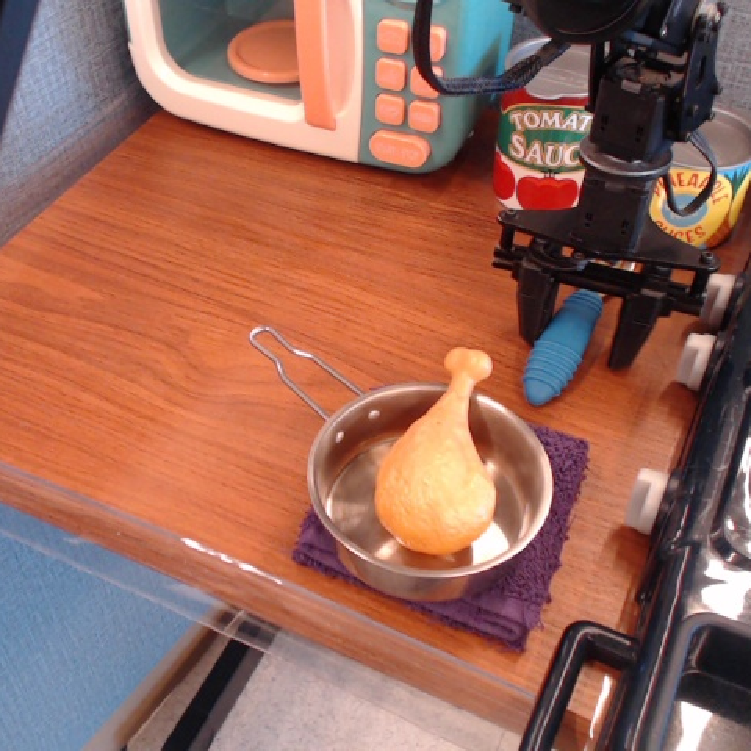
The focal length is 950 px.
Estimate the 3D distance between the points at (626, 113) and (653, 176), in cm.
3.0
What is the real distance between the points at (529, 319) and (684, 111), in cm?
13.0
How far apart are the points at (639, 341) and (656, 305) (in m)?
0.02
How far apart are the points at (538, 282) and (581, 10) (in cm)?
18.3
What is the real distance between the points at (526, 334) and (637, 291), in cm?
6.3
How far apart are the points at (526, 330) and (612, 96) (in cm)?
13.0
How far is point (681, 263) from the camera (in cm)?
43.3
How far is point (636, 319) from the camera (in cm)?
45.3
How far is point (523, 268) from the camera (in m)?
0.46
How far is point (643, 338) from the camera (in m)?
0.46
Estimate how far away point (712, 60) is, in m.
0.39
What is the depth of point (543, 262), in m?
0.46
